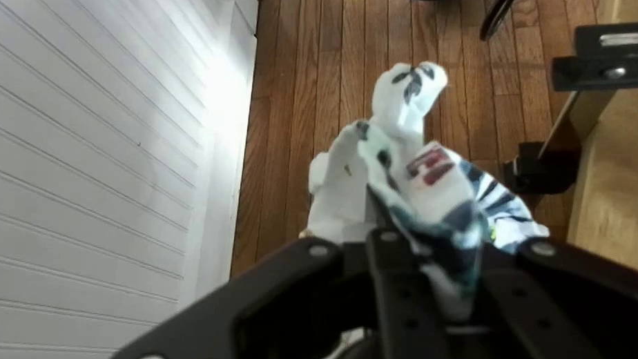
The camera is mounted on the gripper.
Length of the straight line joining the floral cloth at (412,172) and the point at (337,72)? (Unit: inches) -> 44.9 inches.
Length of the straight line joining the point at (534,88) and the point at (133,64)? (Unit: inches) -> 32.7 inches.
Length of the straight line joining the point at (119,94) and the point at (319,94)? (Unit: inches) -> 22.8 inches.
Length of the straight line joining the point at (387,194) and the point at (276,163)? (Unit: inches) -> 42.3 inches.
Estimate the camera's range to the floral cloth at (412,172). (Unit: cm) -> 14.0 centimeters.
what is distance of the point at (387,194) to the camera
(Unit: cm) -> 13.6 centimeters.
